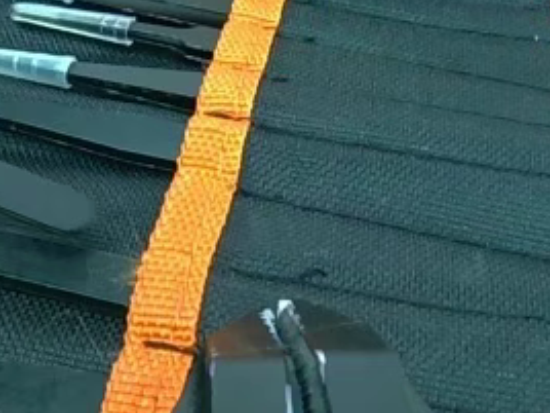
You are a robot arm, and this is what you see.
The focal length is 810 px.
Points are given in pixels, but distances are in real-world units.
[INFO] the point at 532,331 → the point at 499,151 length: 38 millimetres
[INFO] camera depth of the roll seen at 407,202: 131 millimetres
[INFO] the point at 503,146 observed depth: 143 millimetres
[INFO] z offset the point at 421,21 from the point at 532,331: 57 millimetres
[INFO] lens-to-point at 499,151 distance: 142 millimetres
[INFO] proximity winner the point at 292,21 vs the point at 9,288: the point at 9,288
[INFO] the point at 442,335 distance to camera: 114 millimetres
[INFO] spatial distance the roll seen at 407,202 to the point at 421,21: 56 millimetres
